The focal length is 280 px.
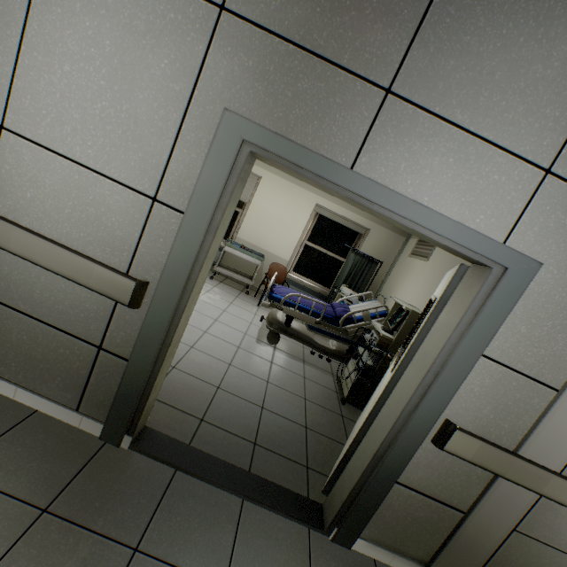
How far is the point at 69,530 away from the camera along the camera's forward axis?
55.4 inches

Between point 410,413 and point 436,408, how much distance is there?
15 cm

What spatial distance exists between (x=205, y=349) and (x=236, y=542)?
6.72 ft

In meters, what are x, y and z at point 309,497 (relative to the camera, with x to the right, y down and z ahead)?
(0.20, 1.65, 2.19)

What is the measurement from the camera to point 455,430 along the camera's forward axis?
5.62 feet

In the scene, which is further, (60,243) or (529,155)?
(60,243)

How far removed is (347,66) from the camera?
4.64 feet

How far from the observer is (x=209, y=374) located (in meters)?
3.06

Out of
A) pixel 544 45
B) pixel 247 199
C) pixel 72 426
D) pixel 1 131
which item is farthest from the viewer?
pixel 247 199

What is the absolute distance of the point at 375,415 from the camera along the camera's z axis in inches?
81.7

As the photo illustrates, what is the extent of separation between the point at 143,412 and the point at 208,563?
0.91 meters

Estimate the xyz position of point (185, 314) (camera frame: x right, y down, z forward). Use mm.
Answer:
(-609, 190, 1763)

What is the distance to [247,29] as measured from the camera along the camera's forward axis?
4.62ft

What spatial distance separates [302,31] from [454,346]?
6.11 feet

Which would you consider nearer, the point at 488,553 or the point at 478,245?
the point at 478,245

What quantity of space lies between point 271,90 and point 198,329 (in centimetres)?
310

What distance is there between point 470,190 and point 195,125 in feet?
4.92

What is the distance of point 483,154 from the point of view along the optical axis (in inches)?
57.4

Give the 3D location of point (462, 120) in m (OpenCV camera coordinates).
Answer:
(0.91, -0.82, 1.43)

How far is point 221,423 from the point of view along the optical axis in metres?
2.50

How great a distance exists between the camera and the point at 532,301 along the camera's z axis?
1589 mm

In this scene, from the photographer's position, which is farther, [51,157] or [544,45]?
[51,157]

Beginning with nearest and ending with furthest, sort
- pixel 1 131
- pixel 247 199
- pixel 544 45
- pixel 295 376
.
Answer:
pixel 544 45 → pixel 1 131 → pixel 295 376 → pixel 247 199
